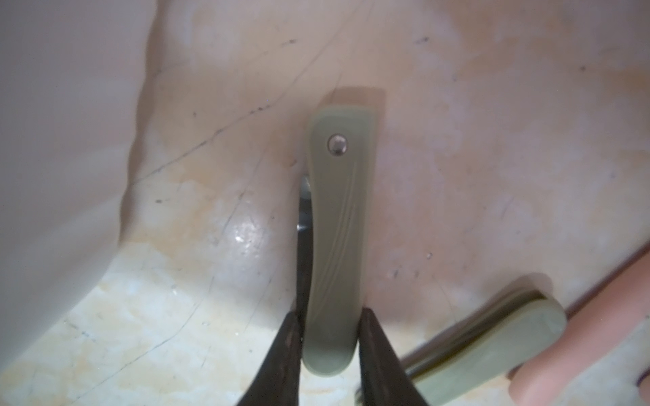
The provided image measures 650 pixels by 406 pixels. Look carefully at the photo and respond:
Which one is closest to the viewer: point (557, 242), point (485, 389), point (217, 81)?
point (217, 81)

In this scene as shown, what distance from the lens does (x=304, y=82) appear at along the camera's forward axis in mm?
70

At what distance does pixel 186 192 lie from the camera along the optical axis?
0.079 m

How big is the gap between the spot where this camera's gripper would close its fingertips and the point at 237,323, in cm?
3.8

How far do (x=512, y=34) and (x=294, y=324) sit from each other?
0.375 feet

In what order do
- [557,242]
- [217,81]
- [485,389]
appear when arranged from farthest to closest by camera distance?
1. [485,389]
2. [557,242]
3. [217,81]

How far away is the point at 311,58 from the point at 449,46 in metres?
0.042

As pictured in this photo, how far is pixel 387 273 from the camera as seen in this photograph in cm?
9.2

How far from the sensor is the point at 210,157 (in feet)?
0.249

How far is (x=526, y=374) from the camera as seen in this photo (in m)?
0.103

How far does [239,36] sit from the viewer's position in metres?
0.066

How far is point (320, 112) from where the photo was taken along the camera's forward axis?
6.9 centimetres

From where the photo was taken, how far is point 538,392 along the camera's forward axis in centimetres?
10.5

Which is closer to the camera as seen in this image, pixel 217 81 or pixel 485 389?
pixel 217 81

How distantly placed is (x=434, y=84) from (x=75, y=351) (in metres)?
0.174

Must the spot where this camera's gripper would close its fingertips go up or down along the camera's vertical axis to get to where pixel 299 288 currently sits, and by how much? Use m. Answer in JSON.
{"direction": "up", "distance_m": 0.019}

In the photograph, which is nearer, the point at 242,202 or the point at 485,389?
the point at 242,202

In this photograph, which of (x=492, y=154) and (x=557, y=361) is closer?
(x=492, y=154)

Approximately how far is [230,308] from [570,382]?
16.8 centimetres

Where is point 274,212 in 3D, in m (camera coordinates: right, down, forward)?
(-0.018, 0.004, 0.083)

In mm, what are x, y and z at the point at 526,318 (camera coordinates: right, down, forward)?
(80, 44, 90)

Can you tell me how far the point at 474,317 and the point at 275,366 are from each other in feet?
0.283

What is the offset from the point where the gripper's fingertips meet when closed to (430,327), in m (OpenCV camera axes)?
(0.046, 0.002, 0.006)

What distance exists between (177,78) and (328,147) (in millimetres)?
49

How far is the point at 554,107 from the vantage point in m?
0.075

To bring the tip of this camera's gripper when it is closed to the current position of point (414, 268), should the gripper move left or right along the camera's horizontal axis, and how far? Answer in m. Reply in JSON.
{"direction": "right", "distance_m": 0.035}

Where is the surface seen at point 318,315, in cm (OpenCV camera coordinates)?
(-0.3, 4.2, 9.0)
